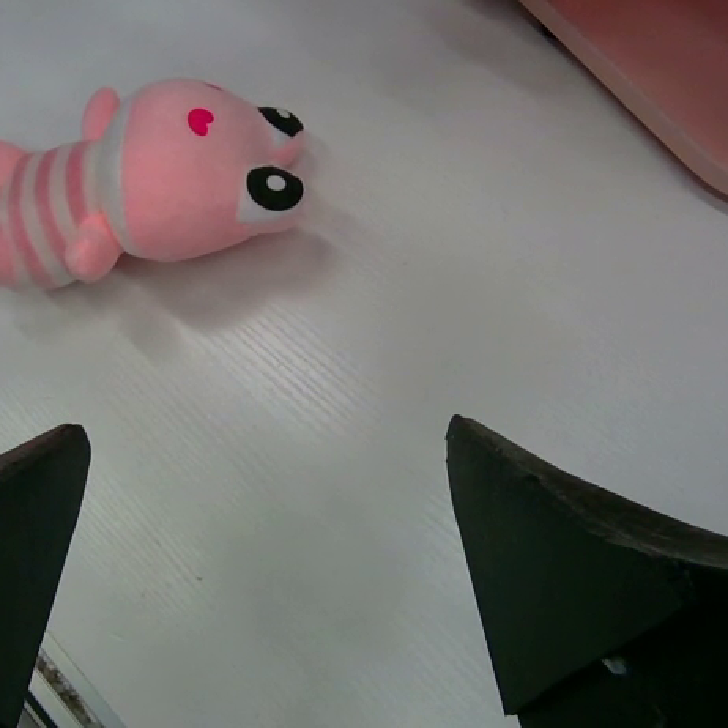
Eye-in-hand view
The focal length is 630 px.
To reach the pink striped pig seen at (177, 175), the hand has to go left.
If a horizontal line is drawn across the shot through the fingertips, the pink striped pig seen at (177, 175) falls above it.
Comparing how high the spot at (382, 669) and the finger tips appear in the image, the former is lower.
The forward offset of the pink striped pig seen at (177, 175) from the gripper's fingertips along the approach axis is 18 centimeters.
